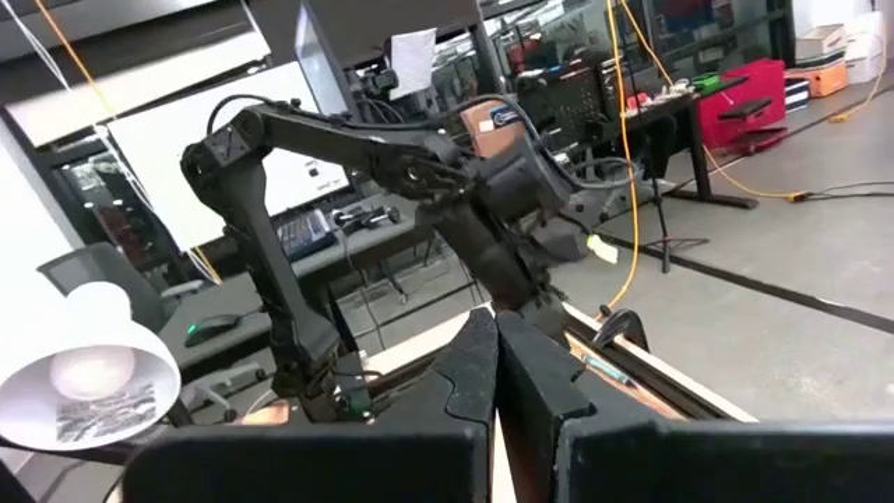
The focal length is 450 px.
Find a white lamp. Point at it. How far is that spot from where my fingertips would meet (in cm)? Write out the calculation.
Where the fingertips would meet: pixel (499, 328), depth ≈ 10.9 cm
White lamp: pixel (88, 368), depth ≈ 39.0 cm
Forward = object depth - fingertip depth = 39.0 - 10.9 = 28.1 cm
Right of the fingertips ≈ -33.0 cm
Down from the fingertips ≈ 8.3 cm
Straight-line distance = sqrt(forward^2 + right^2 + down^2) = sqrt(28.1^2 + (-33.0)^2 + 8.3^2) = 44.1 cm
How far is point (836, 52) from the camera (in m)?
3.987
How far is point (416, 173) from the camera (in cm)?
42.3
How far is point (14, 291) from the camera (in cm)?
243.7
